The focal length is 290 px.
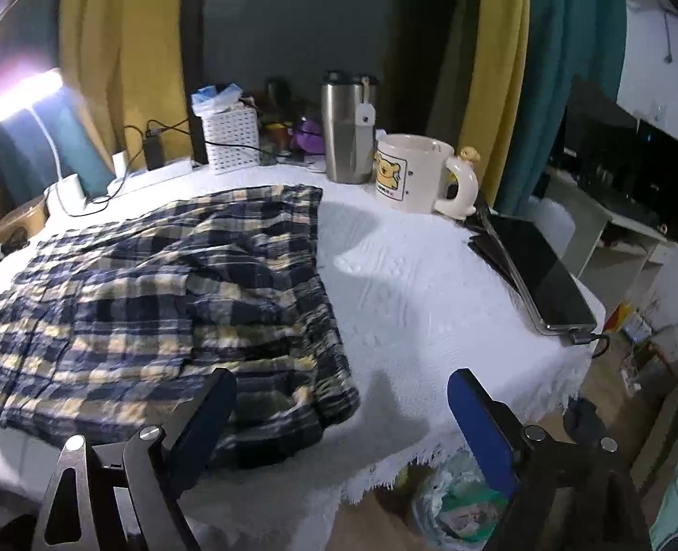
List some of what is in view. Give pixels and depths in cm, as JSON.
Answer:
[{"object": "white-covered bench", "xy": [439, 300], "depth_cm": 22.8}, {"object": "pants", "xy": [165, 300], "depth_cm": 18.3}, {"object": "mug", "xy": [416, 172], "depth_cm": 31.6}]

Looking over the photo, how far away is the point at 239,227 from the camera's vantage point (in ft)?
0.852

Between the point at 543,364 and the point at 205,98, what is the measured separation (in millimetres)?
583

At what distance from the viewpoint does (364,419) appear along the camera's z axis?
0.151m

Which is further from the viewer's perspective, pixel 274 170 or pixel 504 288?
pixel 274 170

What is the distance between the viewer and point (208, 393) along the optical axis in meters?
0.085

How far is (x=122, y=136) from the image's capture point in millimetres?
436

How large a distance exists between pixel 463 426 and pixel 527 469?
42 mm

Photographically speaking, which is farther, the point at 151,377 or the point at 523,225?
the point at 523,225

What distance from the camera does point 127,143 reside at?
44.9 centimetres

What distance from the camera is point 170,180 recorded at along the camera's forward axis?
486mm

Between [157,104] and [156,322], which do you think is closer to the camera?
[156,322]

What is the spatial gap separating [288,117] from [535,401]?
25.51 inches

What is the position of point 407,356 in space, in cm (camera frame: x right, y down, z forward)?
(4.6, 5.3, 18.5)

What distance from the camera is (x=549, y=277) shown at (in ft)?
0.740

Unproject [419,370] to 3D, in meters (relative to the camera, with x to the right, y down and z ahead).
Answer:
(0.052, 0.061, 0.176)

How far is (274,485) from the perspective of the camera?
0.121 meters

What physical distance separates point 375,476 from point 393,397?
0.164 feet
